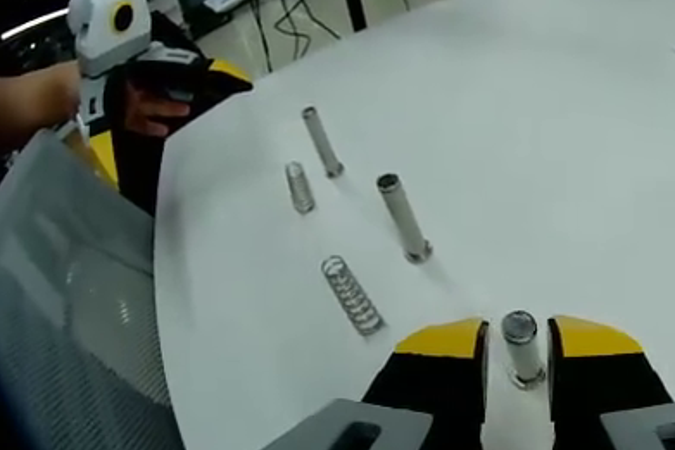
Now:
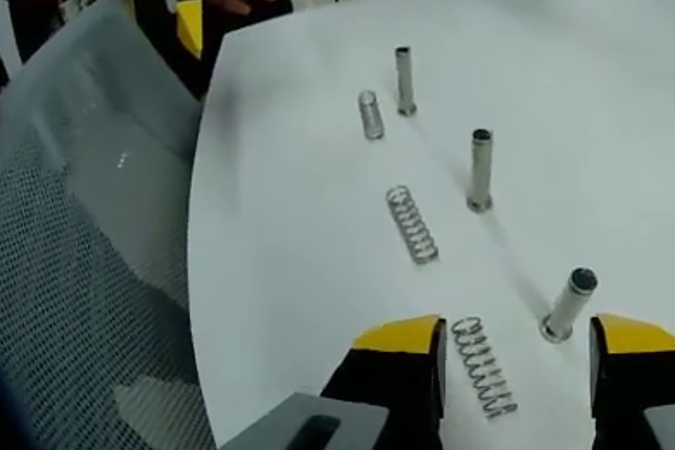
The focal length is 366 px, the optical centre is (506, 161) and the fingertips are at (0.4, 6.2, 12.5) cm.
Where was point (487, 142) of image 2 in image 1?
[396, 186]
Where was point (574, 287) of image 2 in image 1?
[508, 338]
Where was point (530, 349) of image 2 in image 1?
[505, 395]
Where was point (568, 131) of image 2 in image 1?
[503, 145]
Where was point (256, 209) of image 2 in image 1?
[211, 313]
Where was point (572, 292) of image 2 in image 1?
[508, 344]
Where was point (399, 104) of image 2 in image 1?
[326, 167]
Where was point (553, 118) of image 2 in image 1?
[484, 135]
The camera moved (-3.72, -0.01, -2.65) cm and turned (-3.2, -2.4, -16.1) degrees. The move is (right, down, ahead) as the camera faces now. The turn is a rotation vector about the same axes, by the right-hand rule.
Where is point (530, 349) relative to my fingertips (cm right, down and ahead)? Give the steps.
Same point in image 1: (505, 395)
Lens distortion: too large to triangulate
Estimated depth ≈ 16.6 cm
Right of the camera ≈ 1.2 cm
Down from the camera ≈ 9.4 cm
Offset = (right, down, depth) − fingertips = (1.2, 9.4, 16.6) − (0.4, 6.2, 12.5) = (0.8, 3.2, 4.1) cm
Between the fingers? no
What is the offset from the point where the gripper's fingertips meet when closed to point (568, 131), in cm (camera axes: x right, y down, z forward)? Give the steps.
Same point in image 1: (503, 145)
Lens distortion: small
With the camera's turn undone = (503, 145) rotated by (3.2, 2.4, 16.1) degrees = (526, 127)
Shift in x = 526 − 568 = -42 px
Pixels from centre = 526 − 506 = 20 px
Depth = (focal length × move right − pixels from centre × move ahead) / shift = (366 × (-3.72) − 20 × (-2.65)) / (-42) = (-1361.52 − (-53)) / (-42) = -1308.52 / (-42) = 31.2 cm
Right of the camera = (x − centre x) × depth / focal length = (568 − 506) × 31.2 / 366 = 5.3 cm
Down from the camera = (y − centre y) × depth / focal length = (131 − 161) × 31.2 / 366 = -2.6 cm
Offset = (right, down, depth) − fingertips = (5.3, -2.6, 31.2) − (0.4, 6.2, 12.5) = (4.9, -8.8, 18.7) cm
Between the fingers? no
